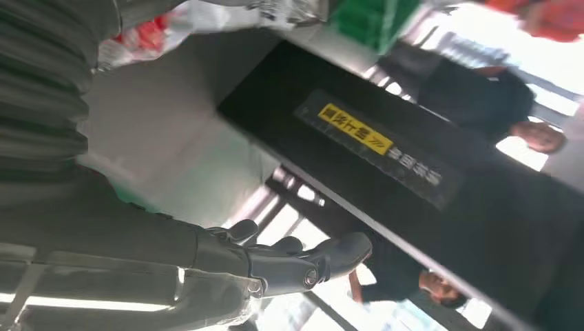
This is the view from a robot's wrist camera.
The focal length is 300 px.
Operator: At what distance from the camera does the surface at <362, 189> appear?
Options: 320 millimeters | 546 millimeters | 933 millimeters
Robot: 320 millimeters
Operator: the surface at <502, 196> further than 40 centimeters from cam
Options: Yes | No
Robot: No
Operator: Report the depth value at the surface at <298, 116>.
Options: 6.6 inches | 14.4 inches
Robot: 14.4 inches
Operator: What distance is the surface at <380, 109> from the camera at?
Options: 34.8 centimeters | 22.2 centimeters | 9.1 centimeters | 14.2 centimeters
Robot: 34.8 centimeters
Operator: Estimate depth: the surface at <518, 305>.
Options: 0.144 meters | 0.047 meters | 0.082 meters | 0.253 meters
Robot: 0.253 meters
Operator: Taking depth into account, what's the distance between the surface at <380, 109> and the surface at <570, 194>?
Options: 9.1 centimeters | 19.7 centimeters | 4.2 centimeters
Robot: 19.7 centimeters
